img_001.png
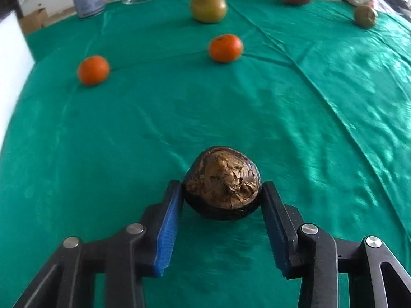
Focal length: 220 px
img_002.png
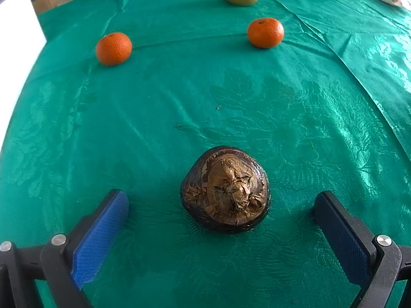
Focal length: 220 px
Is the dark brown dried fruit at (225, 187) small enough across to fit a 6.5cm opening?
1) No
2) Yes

2)

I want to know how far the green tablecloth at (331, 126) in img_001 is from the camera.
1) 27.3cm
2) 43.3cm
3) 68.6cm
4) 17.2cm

4)

